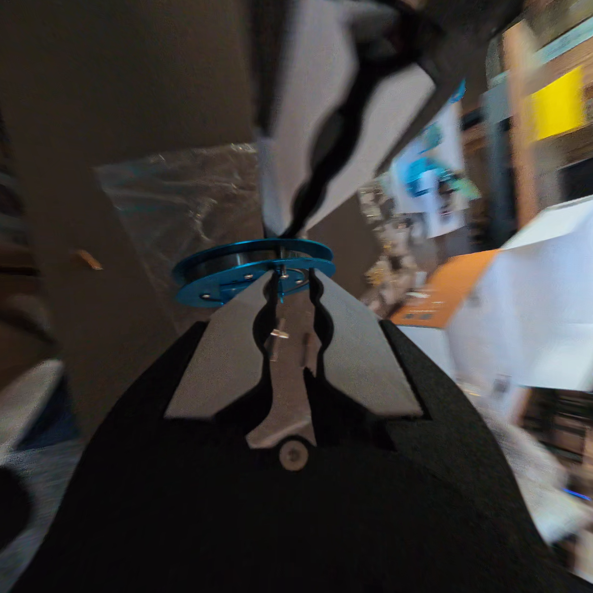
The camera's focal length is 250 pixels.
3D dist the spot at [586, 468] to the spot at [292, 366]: 478.9 centimetres.
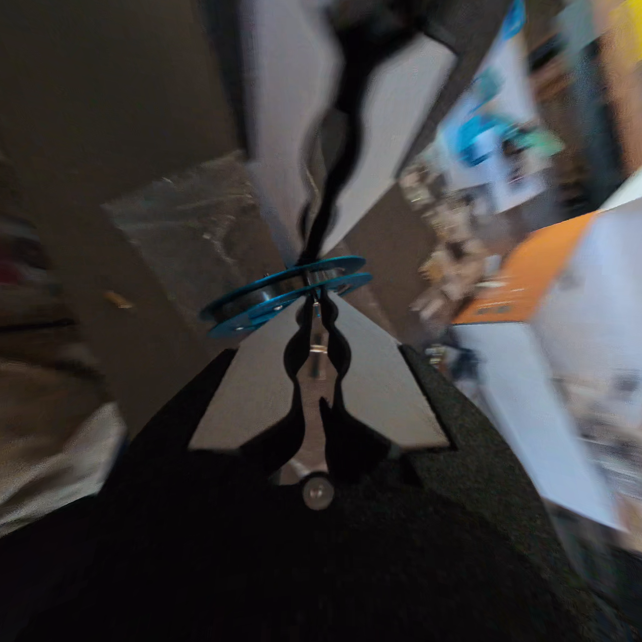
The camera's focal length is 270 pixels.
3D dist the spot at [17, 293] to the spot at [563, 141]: 333.3 centimetres.
